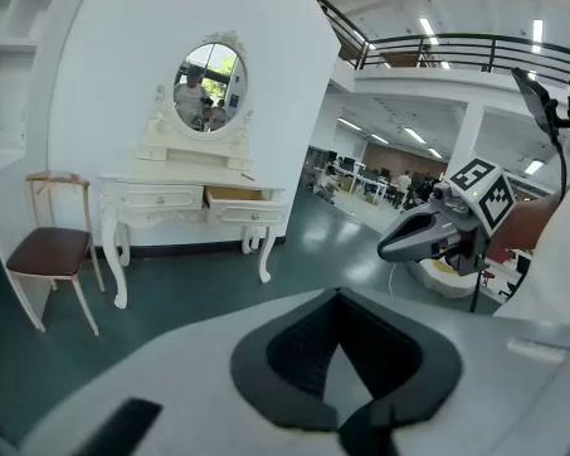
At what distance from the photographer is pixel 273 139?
4.958 feet

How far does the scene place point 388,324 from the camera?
0.225 feet

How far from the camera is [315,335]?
92 millimetres

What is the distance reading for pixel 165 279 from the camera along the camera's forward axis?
4.294 feet

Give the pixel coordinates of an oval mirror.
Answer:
(210, 87)

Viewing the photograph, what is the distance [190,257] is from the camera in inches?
62.30

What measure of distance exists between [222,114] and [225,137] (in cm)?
17.2

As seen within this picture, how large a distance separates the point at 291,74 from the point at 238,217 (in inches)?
50.43

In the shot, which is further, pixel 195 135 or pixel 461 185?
pixel 195 135

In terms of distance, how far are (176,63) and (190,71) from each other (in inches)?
4.51

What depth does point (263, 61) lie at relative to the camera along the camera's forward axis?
112.1 centimetres

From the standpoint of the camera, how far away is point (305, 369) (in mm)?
85

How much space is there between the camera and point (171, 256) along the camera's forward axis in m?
1.519

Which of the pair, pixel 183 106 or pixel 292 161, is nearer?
pixel 183 106

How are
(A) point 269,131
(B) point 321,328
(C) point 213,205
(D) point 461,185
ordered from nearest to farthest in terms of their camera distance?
(B) point 321,328, (D) point 461,185, (C) point 213,205, (A) point 269,131

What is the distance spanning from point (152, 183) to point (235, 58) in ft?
3.266

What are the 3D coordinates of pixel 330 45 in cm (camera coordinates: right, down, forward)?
(35.1, -178.4, 133.2)

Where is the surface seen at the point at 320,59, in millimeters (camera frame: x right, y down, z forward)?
(254, -1573, 1357)
